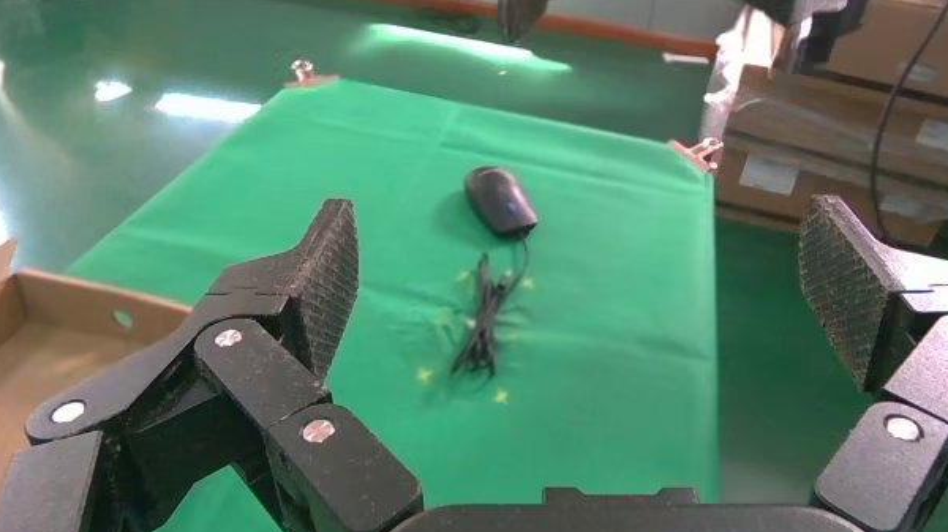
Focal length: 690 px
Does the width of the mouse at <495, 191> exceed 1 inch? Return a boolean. true
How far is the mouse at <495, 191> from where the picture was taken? The z-distance from the camera to the mouse at <495, 191> is 740 millimeters.
